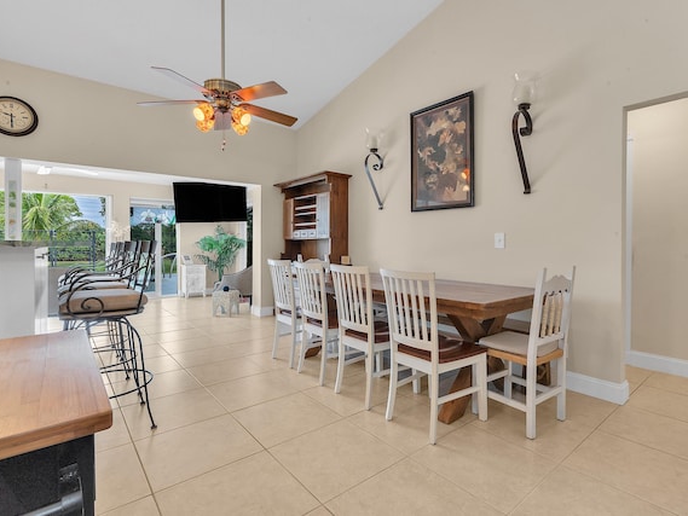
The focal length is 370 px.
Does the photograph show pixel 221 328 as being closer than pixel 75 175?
Yes

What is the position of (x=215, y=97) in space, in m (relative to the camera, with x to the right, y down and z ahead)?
(-0.90, -1.14, 2.63)

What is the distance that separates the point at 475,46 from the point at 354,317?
8.74ft

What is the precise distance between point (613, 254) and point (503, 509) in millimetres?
1874

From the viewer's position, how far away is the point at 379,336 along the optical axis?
8.64ft

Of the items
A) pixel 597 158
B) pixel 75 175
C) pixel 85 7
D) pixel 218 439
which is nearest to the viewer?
pixel 218 439

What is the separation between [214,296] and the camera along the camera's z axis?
5640 millimetres

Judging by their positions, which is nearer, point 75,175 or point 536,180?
point 536,180

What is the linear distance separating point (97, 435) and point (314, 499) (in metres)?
1.49

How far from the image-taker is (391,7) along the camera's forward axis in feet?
11.5

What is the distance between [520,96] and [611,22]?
706mm

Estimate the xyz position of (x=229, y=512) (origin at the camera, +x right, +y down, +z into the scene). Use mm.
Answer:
(-479, 1072, 1556)

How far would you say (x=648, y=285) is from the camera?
309 cm

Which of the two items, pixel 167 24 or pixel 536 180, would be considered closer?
pixel 536 180

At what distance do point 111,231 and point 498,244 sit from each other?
22.4 feet

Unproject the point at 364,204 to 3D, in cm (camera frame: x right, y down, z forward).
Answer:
(26, -66, 452)

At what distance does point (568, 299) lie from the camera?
224cm

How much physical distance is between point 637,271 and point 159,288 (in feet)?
24.9

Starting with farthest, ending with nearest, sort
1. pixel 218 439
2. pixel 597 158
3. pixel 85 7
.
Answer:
pixel 85 7
pixel 597 158
pixel 218 439

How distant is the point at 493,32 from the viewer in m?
3.12

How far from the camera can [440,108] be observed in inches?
138

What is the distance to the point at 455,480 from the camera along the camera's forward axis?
5.63ft

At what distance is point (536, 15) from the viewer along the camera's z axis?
2841 millimetres
